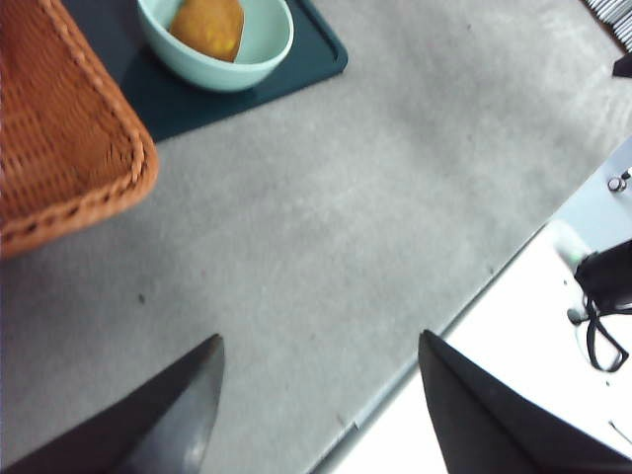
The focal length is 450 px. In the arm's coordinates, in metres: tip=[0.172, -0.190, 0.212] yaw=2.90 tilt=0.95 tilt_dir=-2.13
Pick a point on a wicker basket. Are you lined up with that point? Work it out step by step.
Wicker basket: pixel (80, 162)
Going straight down, the gripper lands at: (203, 431)
Error right in the picture: about -0.104 m
Error up in the picture: about 0.153 m
Picture right, in the arm's axes = (cos(yaw), sin(yaw)) = (cos(2.90), sin(2.90)) = (-0.971, 0.239)
Picture up, in the arm's axes = (-sin(yaw), cos(yaw)) = (-0.239, -0.971)
Move = error right * picture right + error up * picture up = -0.104 * (-0.971, 0.239) + 0.153 * (-0.239, -0.971) = (0.064, -0.173) m
Goal = tip + move = (0.172, -0.190) + (0.064, -0.173) = (0.236, -0.363) m
Length of the move = sqrt(0.064^2 + (-0.173)^2) = 0.184 m
Lined up (within 0.02 m)? 0.184 >= 0.02, so no
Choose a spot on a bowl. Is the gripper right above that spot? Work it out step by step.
Bowl: pixel (269, 25)
Going straight down, the gripper lands at: (203, 431)
Error right in the picture: about 0.005 m
Error up in the picture: about 0.316 m
Picture right, in the arm's axes = (cos(yaw), sin(yaw)) = (cos(2.90), sin(2.90)) = (-0.971, 0.239)
Picture up, in the arm's axes = (-sin(yaw), cos(yaw)) = (-0.239, -0.971)
Move = error right * picture right + error up * picture up = 0.005 * (-0.971, 0.239) + 0.316 * (-0.239, -0.971) = (-0.080, -0.306) m
Goal = tip + move = (0.172, -0.190) + (-0.080, -0.306) = (0.092, -0.496) m
Length of the move = sqrt((-0.080)^2 + (-0.306)^2) = 0.316 m
Lined up (within 0.02 m)? 0.316 >= 0.02, so no
